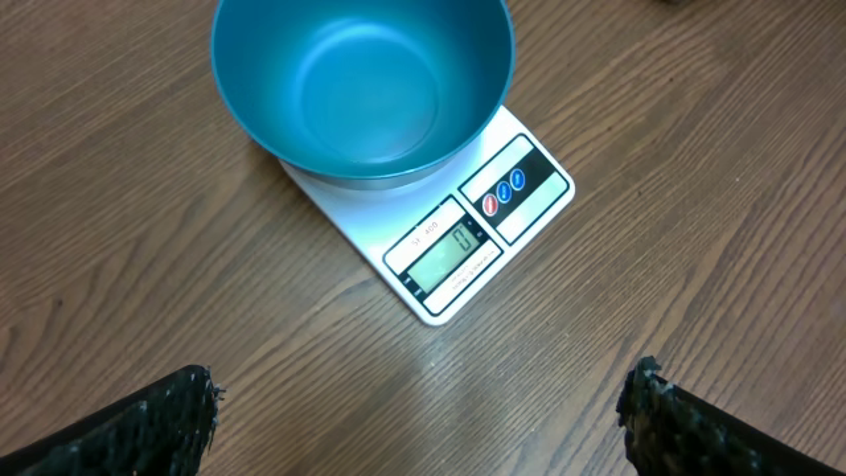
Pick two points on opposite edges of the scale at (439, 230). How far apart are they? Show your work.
Real size ≈ 15.2 cm
Edges: (358, 249), (509, 111)
Apparent size = √((509 − 358)² + (249 − 111)²) = 205 px
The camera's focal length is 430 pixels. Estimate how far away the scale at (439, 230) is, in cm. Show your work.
Distance from the camera = focal length × real size ÷ apparent size = 430 × 15.2 ÷ 205 = 31.9 cm
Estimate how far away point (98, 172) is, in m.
0.312
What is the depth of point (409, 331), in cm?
29.9
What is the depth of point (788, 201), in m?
0.344
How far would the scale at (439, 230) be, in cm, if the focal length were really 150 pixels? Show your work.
Distance from the camera = focal length × real size ÷ apparent size = 150 × 15.2 ÷ 205 = 11.1 cm
